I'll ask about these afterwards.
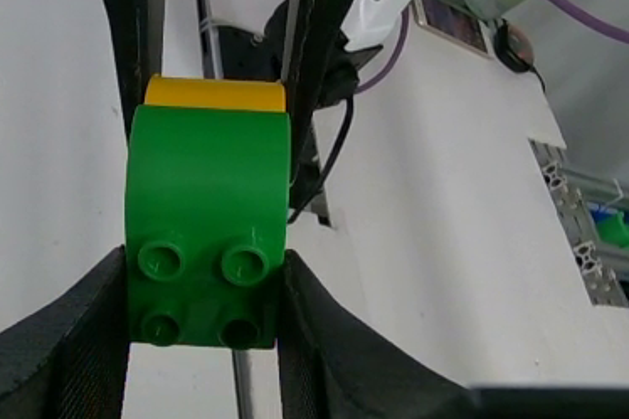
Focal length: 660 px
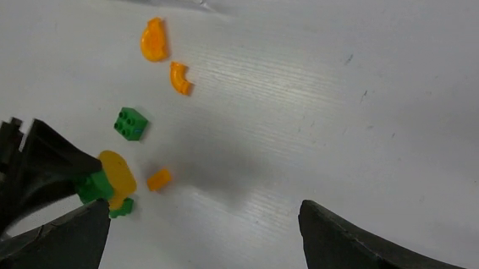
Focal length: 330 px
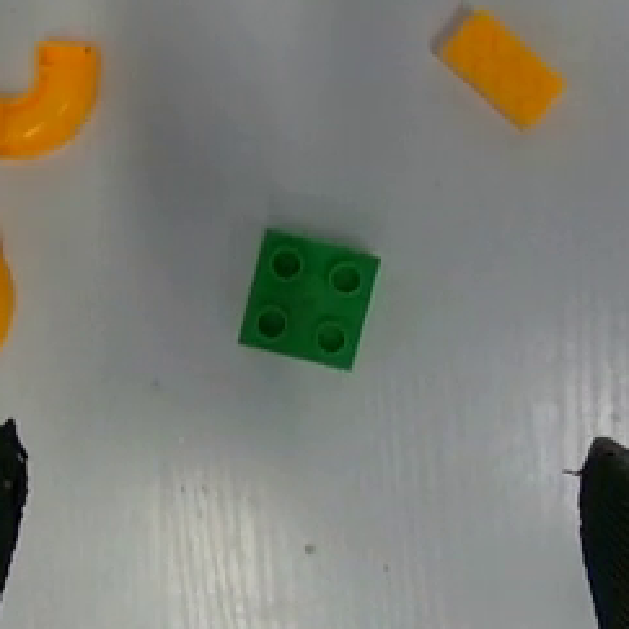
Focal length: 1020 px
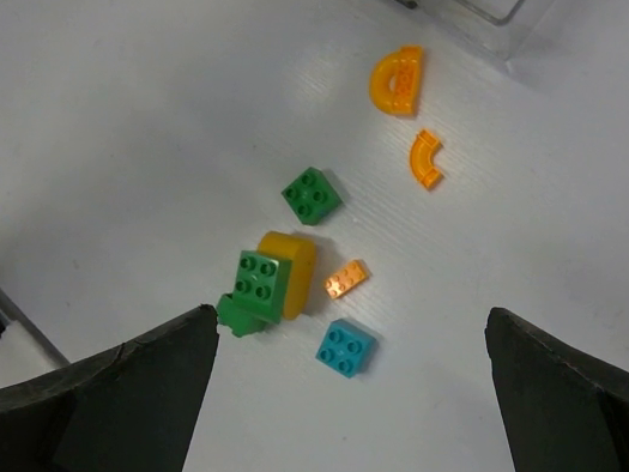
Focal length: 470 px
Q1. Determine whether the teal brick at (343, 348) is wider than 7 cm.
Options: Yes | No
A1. No

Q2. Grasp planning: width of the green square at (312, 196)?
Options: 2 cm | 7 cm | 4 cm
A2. 4 cm

